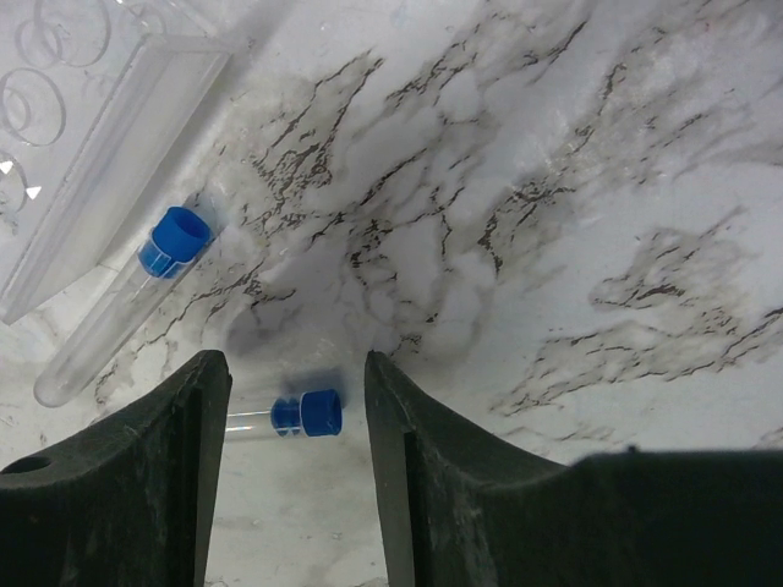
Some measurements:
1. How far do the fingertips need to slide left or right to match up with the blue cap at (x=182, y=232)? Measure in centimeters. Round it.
left 3
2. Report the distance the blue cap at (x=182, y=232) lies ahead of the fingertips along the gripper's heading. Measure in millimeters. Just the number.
18
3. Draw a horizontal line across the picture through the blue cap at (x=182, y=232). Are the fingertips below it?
yes
